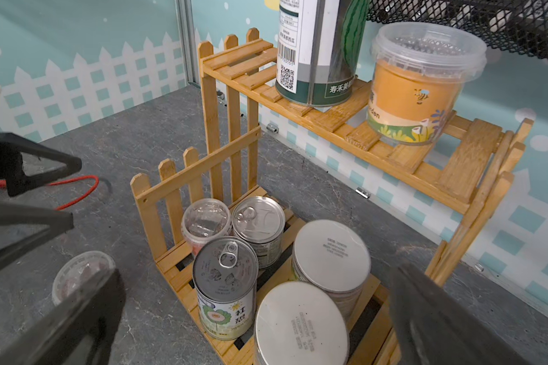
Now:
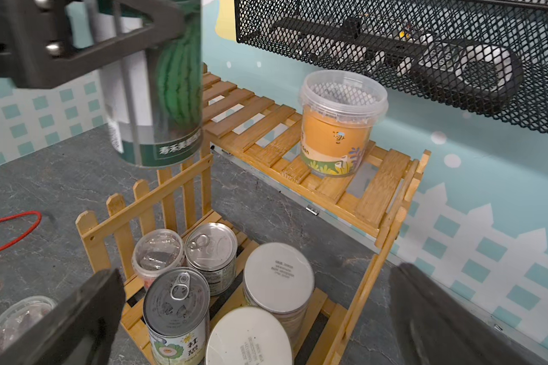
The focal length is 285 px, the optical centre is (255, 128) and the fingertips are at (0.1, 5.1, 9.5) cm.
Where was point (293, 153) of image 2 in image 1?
[358, 119]
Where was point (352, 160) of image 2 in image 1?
[434, 125]
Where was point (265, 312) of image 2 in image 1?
[317, 289]
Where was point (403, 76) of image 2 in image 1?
[496, 33]
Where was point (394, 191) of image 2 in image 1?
[485, 164]
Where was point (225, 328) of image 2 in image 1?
[275, 300]
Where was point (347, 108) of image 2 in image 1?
[436, 59]
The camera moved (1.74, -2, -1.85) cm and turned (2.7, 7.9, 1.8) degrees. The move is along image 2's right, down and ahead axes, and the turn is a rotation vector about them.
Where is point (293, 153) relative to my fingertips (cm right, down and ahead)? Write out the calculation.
Match in image 1: (358, 119)
Lens distortion: small, but non-square pixels can throw off triangulation
Depth ≈ 28.9 cm
Right of the camera = (x − centre x) × depth / focal length = (293 − 255) × 28.9 / 285 = 3.9 cm
Down from the camera = (y − centre y) × depth / focal length = (153 − 128) × 28.9 / 285 = 2.5 cm
Offset = (right, down, depth) − fingertips = (3.9, 2.5, 28.9) − (0.1, 5.1, 9.5) = (3.8, -2.6, 19.4) cm
Between the fingers? no
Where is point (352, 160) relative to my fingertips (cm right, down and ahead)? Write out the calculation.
Match in image 1: (434, 125)
Lens distortion: small
With the camera's turn undone = (434, 125) rotated by (-2.7, -7.9, -1.8) degrees = (383, 134)
Parallax in x = 383 − 352 = 31 px
Pixels from centre = 383 − 255 = 128 px
Depth = (focal length × move right − pixels from centre × move ahead) / parallax = (285 × 1.74 − 128 × (-1.85)) / 31 = (495.9 − (-236.8)) / 31 = 732.7 / 31 = 23.6 cm
Right of the camera ≈ 8.1 cm
Down from the camera ≈ 2.4 cm
Offset = (right, down, depth) − fingertips = (8.1, 2.4, 23.6) − (0.1, 5.1, 9.5) = (8.0, -2.7, 14.1) cm
Between the fingers? no
